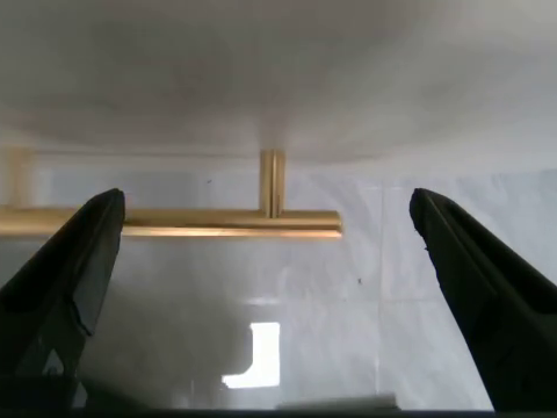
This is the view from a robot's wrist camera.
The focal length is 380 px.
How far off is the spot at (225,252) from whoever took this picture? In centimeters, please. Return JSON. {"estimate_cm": 55.3}
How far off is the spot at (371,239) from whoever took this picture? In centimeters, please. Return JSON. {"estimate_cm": 57.9}
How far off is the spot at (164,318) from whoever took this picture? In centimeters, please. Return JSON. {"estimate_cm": 54.5}
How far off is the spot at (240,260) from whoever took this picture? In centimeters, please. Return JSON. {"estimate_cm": 55.5}
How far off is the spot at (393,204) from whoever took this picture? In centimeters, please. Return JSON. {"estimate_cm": 58.2}
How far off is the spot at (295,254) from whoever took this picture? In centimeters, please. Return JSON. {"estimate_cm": 56.5}
